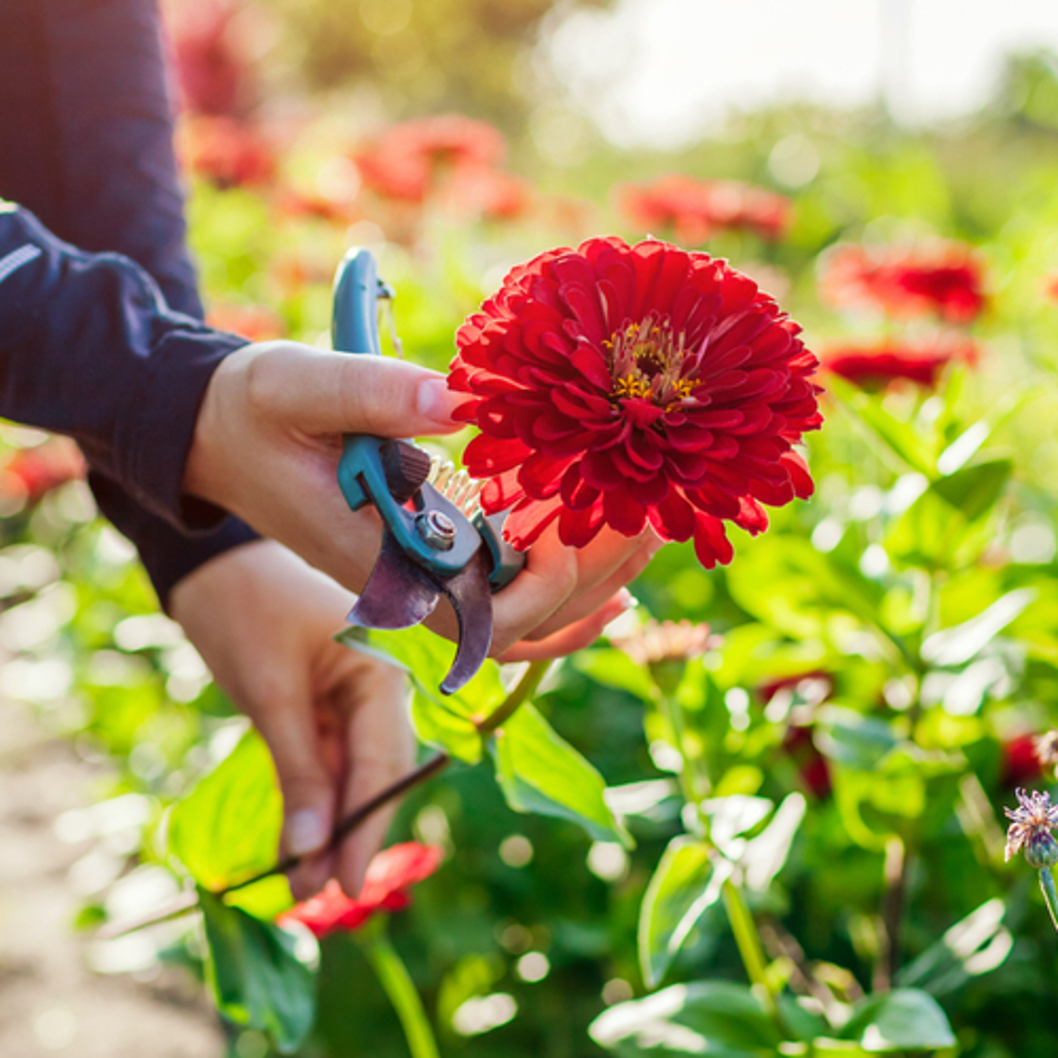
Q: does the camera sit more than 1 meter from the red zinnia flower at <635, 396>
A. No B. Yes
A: A. No
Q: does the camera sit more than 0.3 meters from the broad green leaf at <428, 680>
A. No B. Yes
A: B. Yes
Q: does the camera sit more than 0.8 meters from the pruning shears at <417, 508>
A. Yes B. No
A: B. No
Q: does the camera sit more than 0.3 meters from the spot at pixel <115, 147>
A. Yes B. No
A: A. Yes
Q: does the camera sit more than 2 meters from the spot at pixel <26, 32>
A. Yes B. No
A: B. No
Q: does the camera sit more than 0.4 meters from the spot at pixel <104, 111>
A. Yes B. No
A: A. Yes
